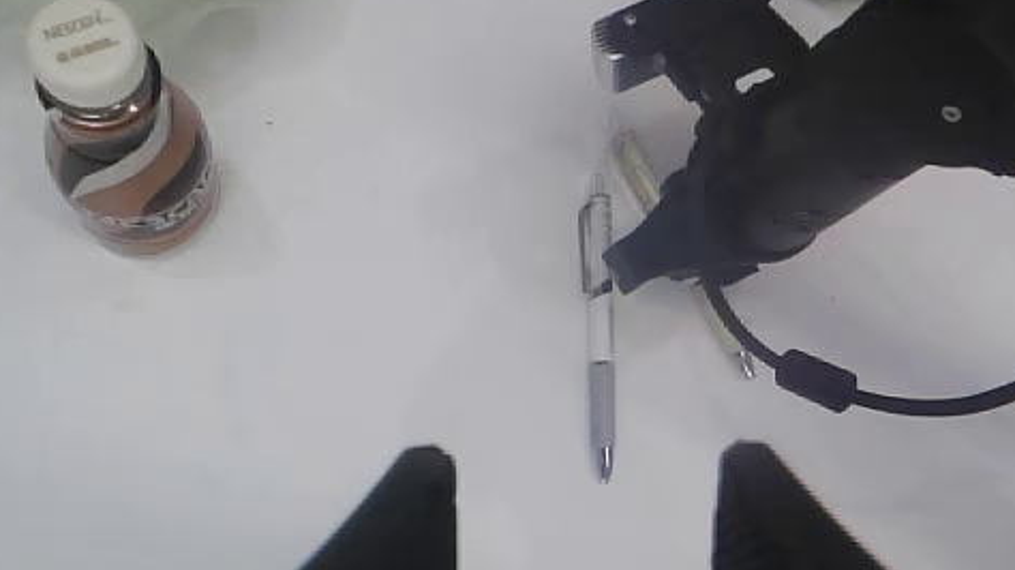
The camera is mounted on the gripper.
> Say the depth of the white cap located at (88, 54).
Roughly 319 mm from the viewpoint.
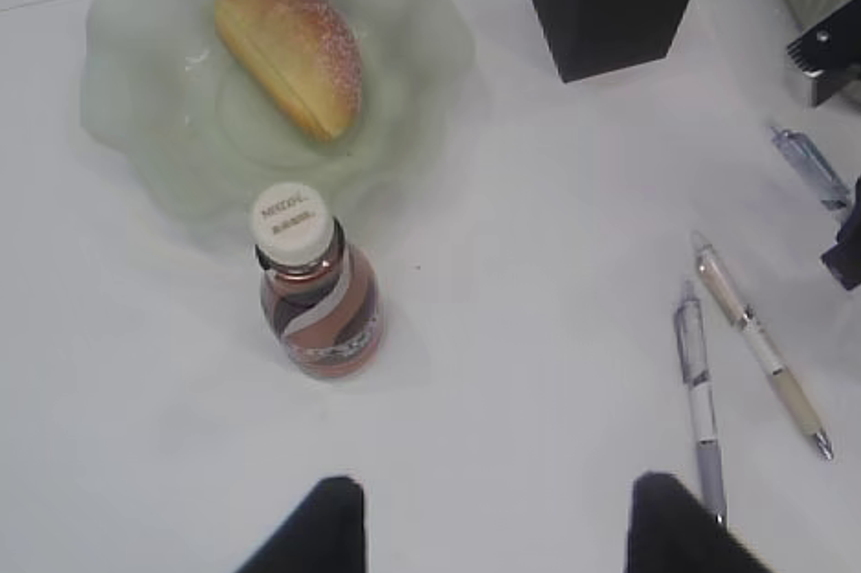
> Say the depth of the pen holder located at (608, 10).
Roughly 512 mm from the viewpoint.
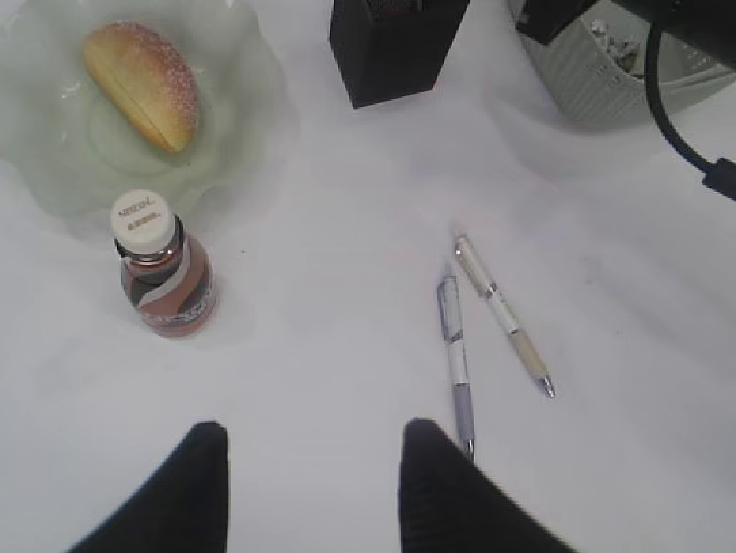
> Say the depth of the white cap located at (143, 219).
Roughly 344 mm from the viewpoint.
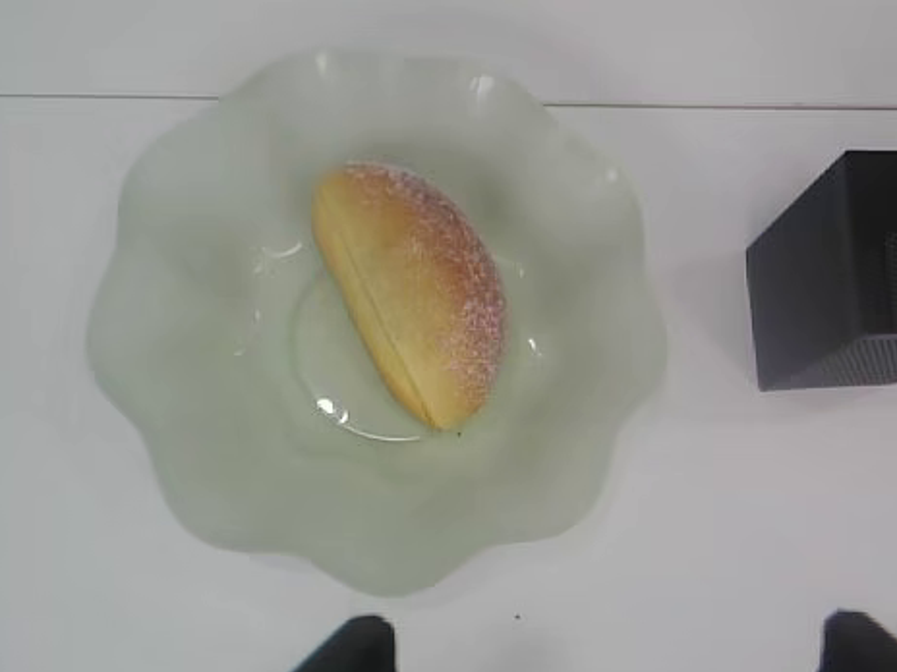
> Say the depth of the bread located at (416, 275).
Roughly 368 mm from the viewpoint.
